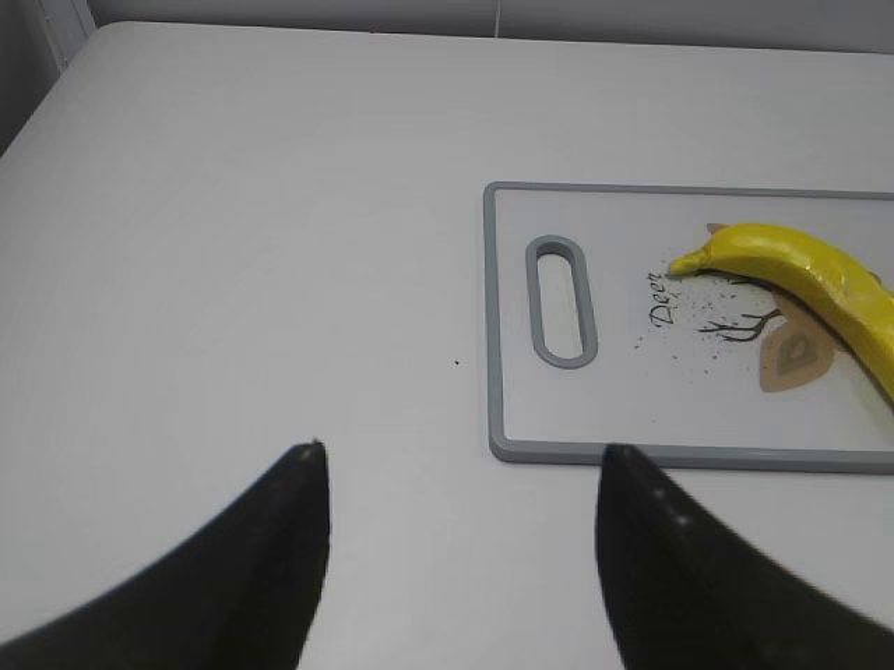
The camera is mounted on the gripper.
If this image were split down the middle into two tiles, which tile would lack the plastic banana, right or left?
Left
Which half, bottom or top, does the plastic banana occupy after the frame is given a three-quarter turn clockwise?
Top
Which half of the photo, left or right, would you crop off to get rid of the board at (708, 370)?
Right
Suppose a robot drags the board at (708, 370) a little to the right. Relative to the image, is that toward the centre or away from the centre?
Away from the centre
